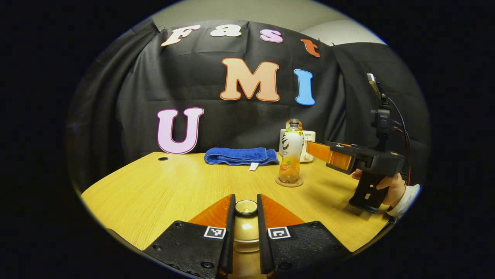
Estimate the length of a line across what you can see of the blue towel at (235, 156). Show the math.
Real span ≈ 39.2 cm
Edge pixels: (204, 156), (277, 156)
Span in pixels = 277 − 204 = 73 px
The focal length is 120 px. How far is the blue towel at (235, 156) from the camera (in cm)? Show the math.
Depth = focal length × real span / span in pixels = 120 × 39.2 / 73 = 64.4 cm
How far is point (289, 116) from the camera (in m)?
0.872
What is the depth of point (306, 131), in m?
0.579
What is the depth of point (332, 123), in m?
0.942
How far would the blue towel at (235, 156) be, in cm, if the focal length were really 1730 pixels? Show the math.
Depth = focal length × real span / span in pixels = 1730 × 39.2 / 73 = 929.0 cm
